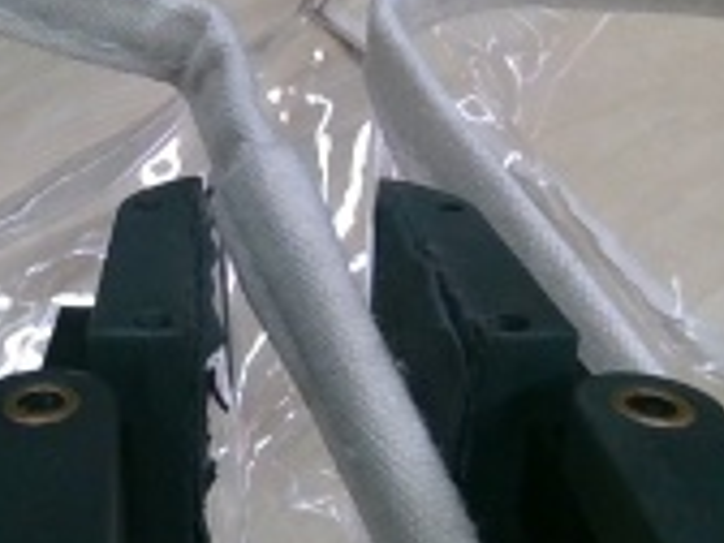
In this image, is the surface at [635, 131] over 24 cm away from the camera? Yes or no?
Yes

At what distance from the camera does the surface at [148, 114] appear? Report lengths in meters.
0.309 m

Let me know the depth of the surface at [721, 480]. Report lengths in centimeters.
6.8 cm

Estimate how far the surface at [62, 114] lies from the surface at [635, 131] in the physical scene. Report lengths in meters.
0.201 m

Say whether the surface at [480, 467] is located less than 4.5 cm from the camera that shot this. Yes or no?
No

